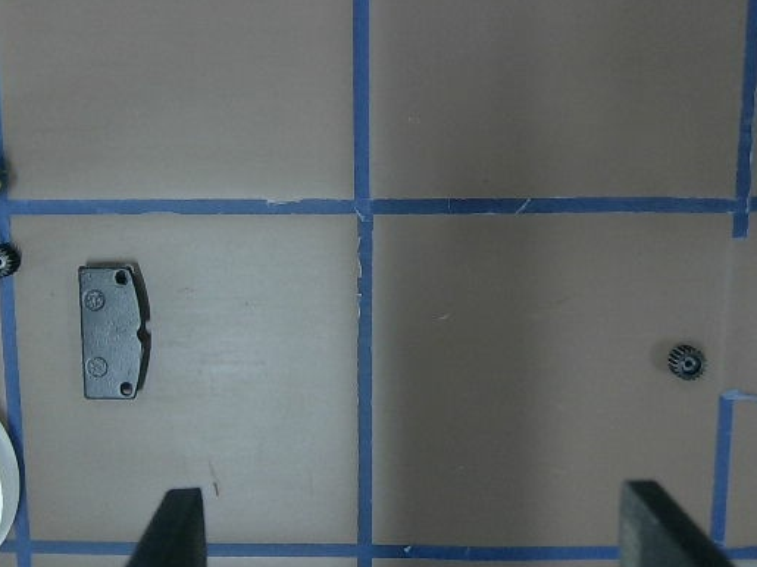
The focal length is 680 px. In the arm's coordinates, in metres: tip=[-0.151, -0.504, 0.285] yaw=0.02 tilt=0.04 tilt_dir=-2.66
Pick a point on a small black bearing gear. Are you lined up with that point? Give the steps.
Small black bearing gear: pixel (2, 259)
Going straight down, the gripper lands at: (387, 288)
Offset right in the image: about -0.251 m
Offset up in the image: about 0.022 m
Image right, in the arm's axes = (cos(yaw), sin(yaw)) = (cos(0.02), sin(0.02)) = (1.000, 0.020)
Image up, in the arm's axes = (-sin(yaw), cos(yaw)) = (-0.020, 1.000)
Move = offset right * image right + offset up * image up = -0.251 * (1.000, 0.020) + 0.022 * (-0.020, 1.000) = (-0.251, 0.017) m
Goal = tip + move = (-0.151, -0.504) + (-0.251, 0.017) = (-0.402, -0.487) m
Length of the move = sqrt((-0.251)^2 + 0.017^2) = 0.252 m
Lined up (within 0.02 m)? 0.252 >= 0.02, so no
